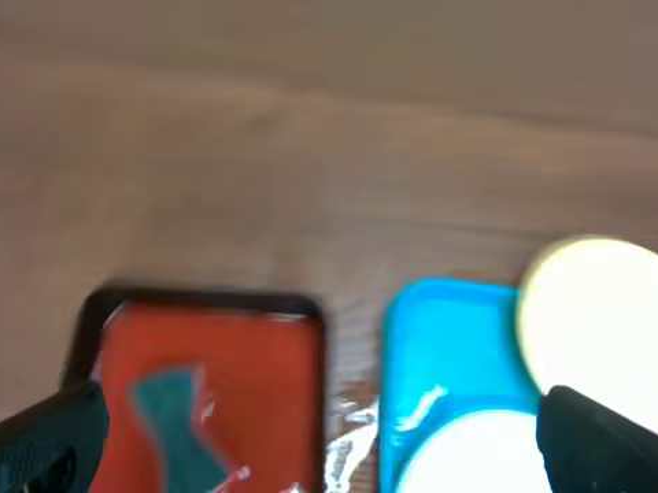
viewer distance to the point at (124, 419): 325 millimeters
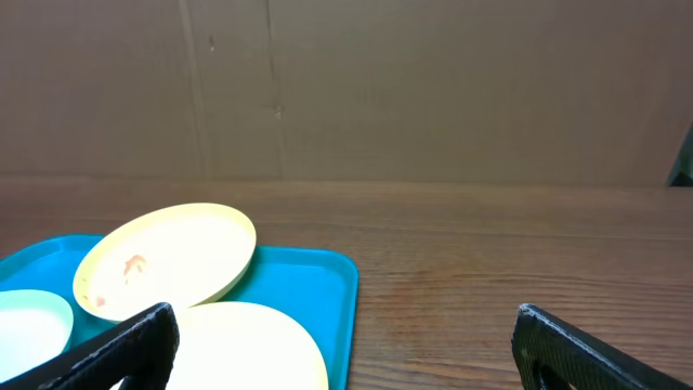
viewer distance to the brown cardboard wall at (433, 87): 558 millimeters
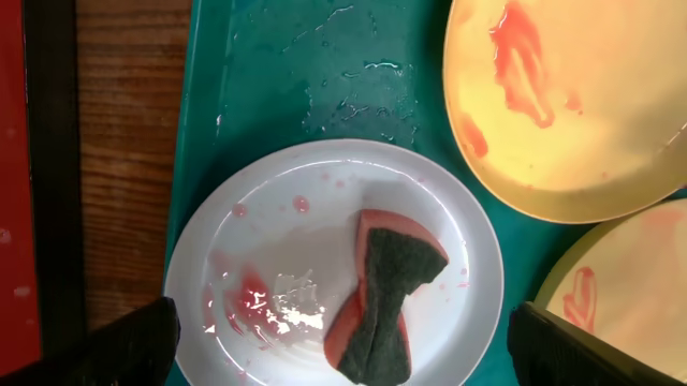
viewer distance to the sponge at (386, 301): 181 millimeters
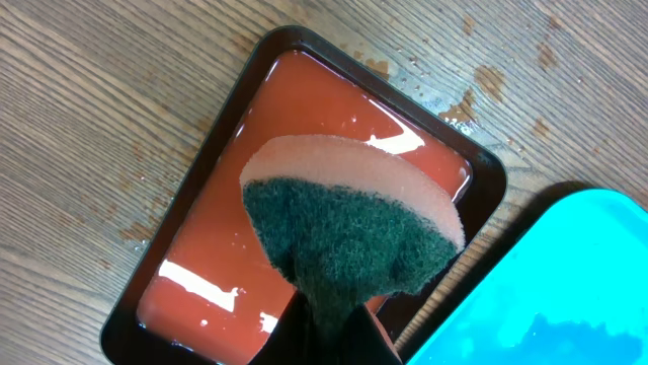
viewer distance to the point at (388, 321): 261 millimeters
